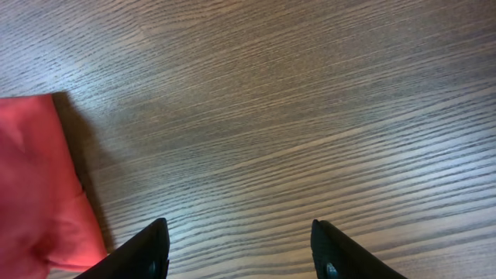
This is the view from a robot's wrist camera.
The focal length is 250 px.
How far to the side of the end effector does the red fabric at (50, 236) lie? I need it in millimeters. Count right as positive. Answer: -203
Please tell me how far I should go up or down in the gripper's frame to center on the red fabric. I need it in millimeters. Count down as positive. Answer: 128
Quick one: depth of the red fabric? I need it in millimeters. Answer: 258
